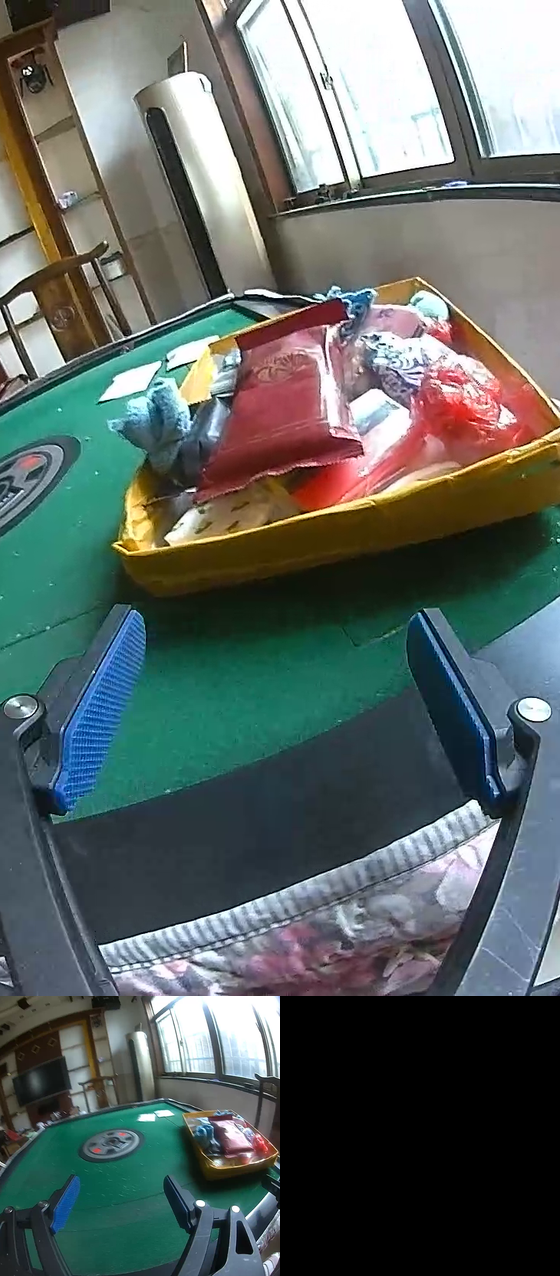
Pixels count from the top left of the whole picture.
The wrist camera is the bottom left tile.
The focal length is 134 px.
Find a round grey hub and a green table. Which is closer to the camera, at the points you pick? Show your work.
Round grey hub: pixel (111, 1144), depth ≈ 46.1 cm
Green table: pixel (57, 1167), depth ≈ 38.2 cm
Depths: 38.2 < 46.1
Closer: green table
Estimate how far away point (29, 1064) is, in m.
2.132
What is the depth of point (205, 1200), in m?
0.199
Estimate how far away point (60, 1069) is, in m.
2.269
